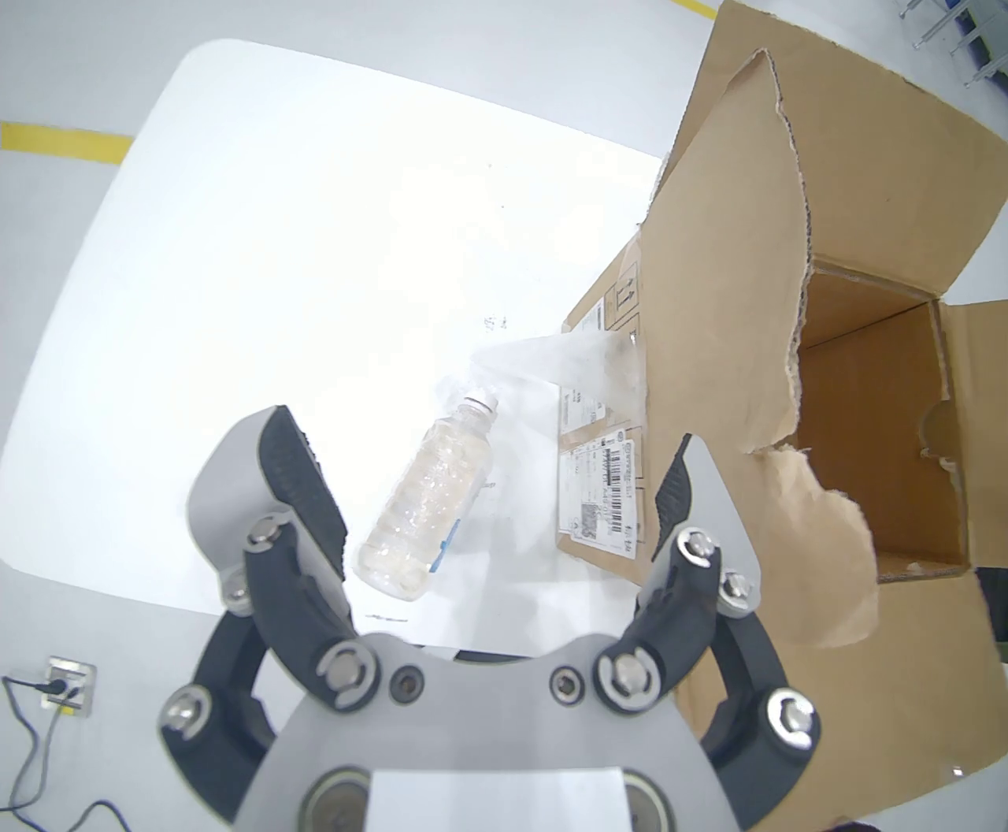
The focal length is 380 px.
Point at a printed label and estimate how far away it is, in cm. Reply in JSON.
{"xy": [596, 501], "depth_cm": 28.2}
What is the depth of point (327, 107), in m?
0.396
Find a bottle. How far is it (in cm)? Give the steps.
Location: (442, 481)
Edges: (381, 590), (488, 392)
Span in the image = sqrt((488 - 381)^2 + (590 - 392)^2) = 225 px
Actual span ≈ 19.4 cm
Depth = focal length * actual span / span in the image = 380 * 19.4 / 225 = 32.8 cm
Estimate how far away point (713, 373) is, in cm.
14.5
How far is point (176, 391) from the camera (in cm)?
32.4
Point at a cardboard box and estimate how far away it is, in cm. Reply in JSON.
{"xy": [820, 203], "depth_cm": 24.5}
